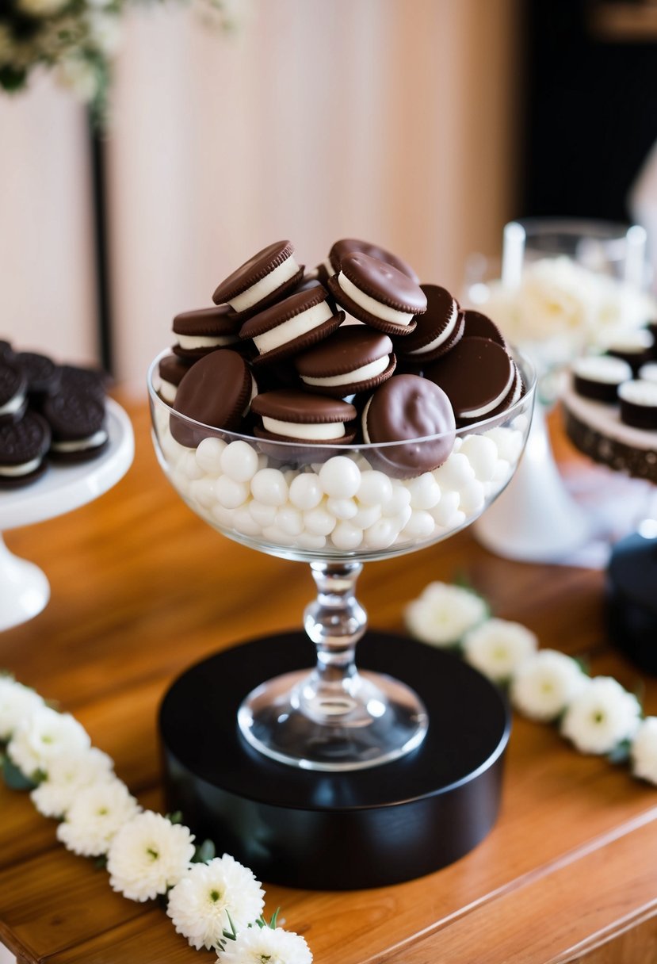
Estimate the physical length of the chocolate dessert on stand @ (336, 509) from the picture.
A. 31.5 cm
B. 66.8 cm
A. 31.5 cm
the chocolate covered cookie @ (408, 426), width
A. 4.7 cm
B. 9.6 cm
A. 4.7 cm
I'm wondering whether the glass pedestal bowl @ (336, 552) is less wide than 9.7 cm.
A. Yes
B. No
B. No
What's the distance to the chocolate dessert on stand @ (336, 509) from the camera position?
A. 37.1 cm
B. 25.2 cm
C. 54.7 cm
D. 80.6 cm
D. 80.6 cm
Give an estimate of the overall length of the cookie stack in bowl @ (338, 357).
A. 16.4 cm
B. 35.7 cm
A. 16.4 cm
